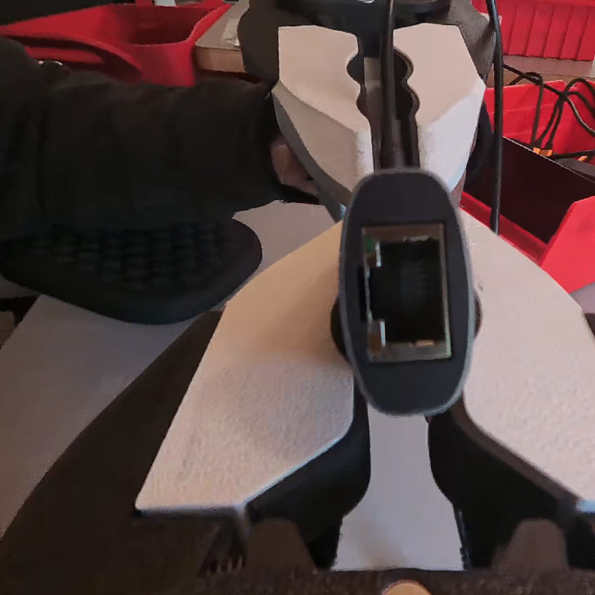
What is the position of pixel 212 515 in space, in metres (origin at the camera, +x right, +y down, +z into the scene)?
(-0.009, 0.026, 0.068)

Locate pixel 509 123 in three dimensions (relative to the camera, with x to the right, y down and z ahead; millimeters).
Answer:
(237, -190, 504)

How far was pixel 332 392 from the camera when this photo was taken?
80mm

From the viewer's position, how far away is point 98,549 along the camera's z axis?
68 millimetres

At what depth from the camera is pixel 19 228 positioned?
1.292 feet

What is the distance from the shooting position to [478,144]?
0.760 feet

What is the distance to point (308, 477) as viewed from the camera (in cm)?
7.0

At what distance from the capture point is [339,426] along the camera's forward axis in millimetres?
74

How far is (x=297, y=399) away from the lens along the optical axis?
80 mm

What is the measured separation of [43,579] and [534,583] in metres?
0.053

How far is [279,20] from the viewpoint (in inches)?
7.15

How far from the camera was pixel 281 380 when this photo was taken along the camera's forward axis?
0.276 feet

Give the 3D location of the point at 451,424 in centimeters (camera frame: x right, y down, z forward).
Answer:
(2.4, 1.9, 7.3)
